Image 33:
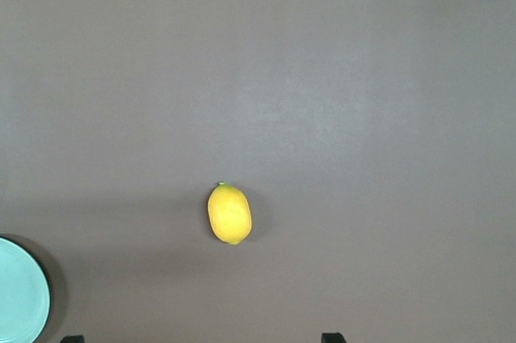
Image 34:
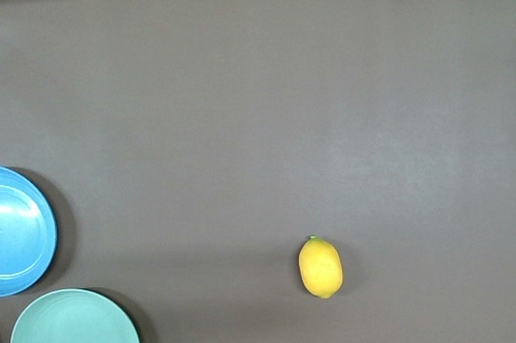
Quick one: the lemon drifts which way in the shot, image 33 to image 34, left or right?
right
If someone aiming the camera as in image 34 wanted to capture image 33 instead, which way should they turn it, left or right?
right
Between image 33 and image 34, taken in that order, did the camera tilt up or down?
up
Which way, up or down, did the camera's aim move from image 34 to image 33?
down
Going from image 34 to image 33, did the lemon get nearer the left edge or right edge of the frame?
left edge
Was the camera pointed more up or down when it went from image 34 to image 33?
down
